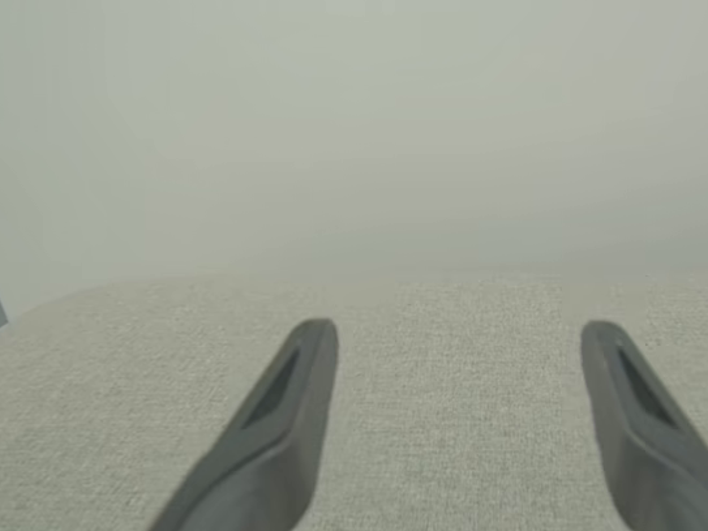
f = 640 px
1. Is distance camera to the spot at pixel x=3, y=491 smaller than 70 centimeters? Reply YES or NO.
YES
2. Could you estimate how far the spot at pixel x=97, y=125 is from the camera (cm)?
~83.3 centimeters
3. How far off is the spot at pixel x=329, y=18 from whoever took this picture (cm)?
~69.9 centimeters
